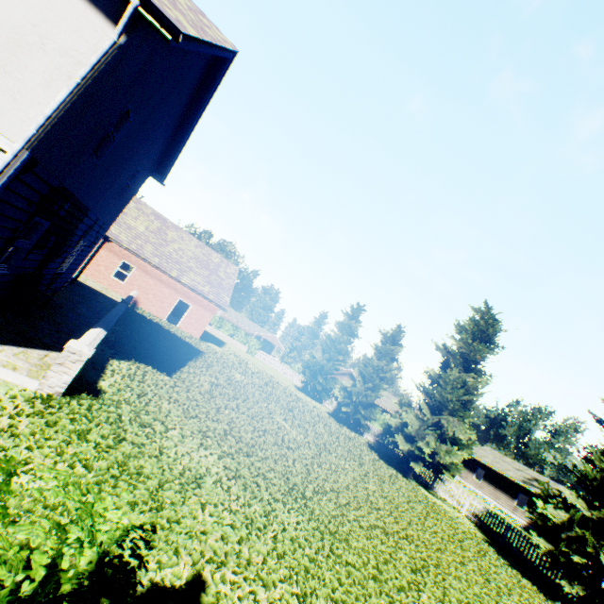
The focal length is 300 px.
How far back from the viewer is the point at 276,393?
2236 centimetres

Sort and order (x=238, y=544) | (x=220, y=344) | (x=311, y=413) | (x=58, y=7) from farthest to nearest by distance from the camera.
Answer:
(x=220, y=344)
(x=311, y=413)
(x=58, y=7)
(x=238, y=544)

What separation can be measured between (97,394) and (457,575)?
10.9 m

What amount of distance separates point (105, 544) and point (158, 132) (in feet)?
41.7

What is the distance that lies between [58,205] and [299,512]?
31.1 ft

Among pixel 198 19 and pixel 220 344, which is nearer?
pixel 198 19

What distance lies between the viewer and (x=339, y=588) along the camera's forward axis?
5.23 m

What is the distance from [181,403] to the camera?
9188mm

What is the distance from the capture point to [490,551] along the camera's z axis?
14.0 m

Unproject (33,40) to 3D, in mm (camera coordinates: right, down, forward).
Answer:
(-4470, -4360, 5027)

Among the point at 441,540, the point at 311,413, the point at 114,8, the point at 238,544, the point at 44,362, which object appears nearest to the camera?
the point at 238,544

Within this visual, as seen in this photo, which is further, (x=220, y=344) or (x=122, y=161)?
(x=220, y=344)

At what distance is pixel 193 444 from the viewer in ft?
23.6

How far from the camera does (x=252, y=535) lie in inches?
205

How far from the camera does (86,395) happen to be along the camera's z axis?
237 inches

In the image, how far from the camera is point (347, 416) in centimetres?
2889

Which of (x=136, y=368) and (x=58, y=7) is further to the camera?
(x=136, y=368)

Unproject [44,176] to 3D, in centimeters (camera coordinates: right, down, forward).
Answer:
(-519, -252, 609)

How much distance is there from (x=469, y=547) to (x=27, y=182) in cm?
1877

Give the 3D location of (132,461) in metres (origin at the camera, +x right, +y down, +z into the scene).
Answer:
(-2.85, 2.69, 5.08)

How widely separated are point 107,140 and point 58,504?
845cm

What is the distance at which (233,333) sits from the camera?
71312 millimetres

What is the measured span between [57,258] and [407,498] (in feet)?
58.1
